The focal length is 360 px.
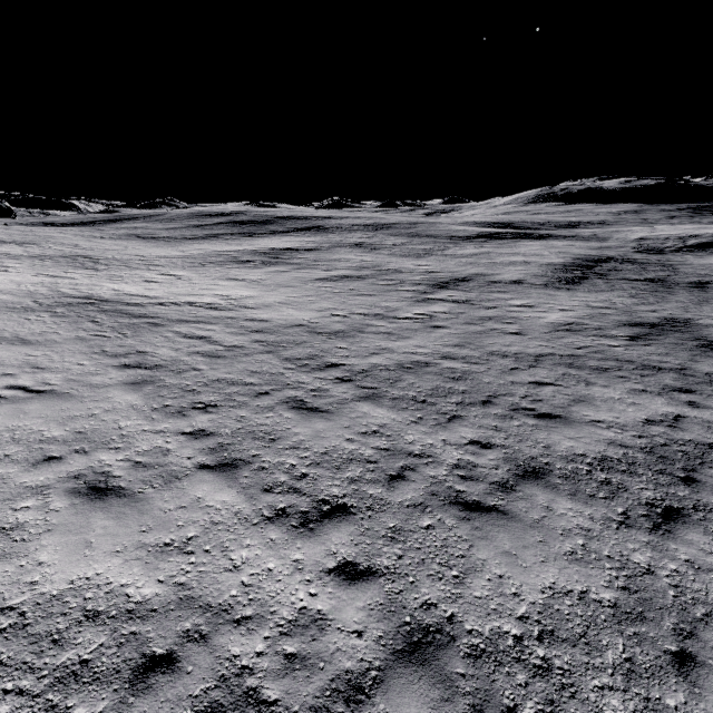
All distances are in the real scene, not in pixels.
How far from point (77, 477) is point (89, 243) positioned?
4825cm

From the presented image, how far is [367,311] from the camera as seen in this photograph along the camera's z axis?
57.2 ft

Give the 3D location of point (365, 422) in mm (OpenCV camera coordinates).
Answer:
(217, 1522, 8188)

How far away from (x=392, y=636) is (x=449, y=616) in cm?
77

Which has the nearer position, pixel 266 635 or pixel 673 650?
pixel 266 635

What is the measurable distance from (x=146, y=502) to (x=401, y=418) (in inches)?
210

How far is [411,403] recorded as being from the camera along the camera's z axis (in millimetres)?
9180

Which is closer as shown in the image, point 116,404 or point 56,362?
point 116,404

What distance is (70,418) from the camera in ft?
23.4

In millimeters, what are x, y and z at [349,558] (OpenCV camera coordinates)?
(-102, 2840, 5008)

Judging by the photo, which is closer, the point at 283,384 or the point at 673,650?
the point at 673,650

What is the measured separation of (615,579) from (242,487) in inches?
226

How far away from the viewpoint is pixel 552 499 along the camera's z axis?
639cm

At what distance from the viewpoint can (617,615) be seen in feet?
15.0

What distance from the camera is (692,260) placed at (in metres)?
32.7

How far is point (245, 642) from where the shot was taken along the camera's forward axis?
153 inches

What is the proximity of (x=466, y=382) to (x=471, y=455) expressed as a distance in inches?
134

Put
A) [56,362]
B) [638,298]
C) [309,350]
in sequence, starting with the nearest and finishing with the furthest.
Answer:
[56,362] < [309,350] < [638,298]

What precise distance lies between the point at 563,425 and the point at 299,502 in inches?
260

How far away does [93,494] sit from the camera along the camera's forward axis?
5.43 metres

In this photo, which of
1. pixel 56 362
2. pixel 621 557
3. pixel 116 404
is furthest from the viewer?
pixel 56 362

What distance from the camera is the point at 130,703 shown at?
10.9 feet

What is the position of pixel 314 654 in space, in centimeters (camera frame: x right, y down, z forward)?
(-46, 325, 389)
